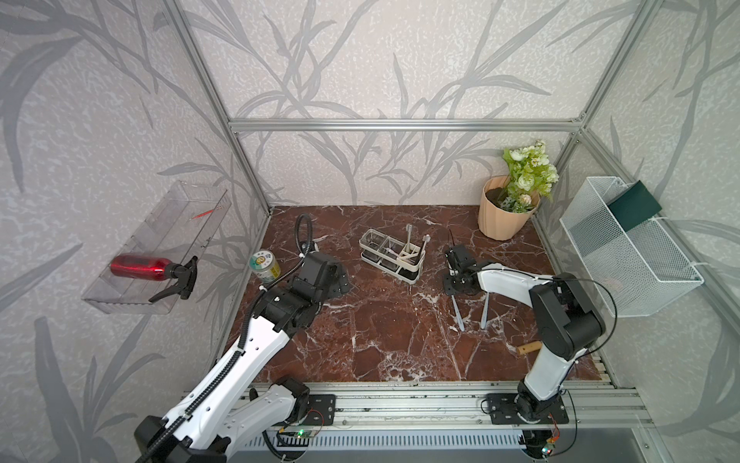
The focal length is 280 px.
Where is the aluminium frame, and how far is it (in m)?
(588, 143), 0.948 m
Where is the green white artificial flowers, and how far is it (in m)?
(532, 178), 0.934 m
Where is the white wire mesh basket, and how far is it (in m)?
(638, 274), 0.628 m
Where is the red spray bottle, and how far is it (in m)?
(134, 266), 0.567 m
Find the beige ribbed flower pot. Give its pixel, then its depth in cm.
(496, 222), 102.5 cm
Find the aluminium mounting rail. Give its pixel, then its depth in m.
(454, 406), 0.765 m
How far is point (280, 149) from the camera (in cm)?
105.2
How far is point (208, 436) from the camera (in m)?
0.396
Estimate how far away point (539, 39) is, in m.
0.796
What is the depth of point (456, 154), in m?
1.086
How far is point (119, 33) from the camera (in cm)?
60.0
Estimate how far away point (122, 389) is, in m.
0.608
